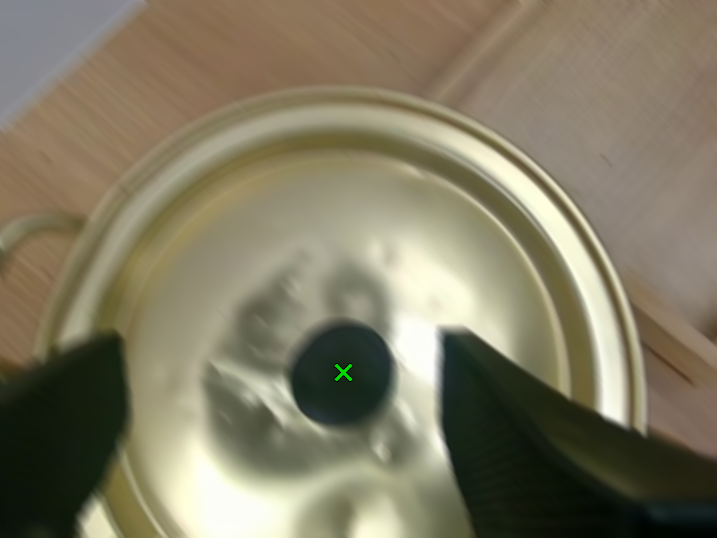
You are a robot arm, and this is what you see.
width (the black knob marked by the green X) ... 29 millimeters
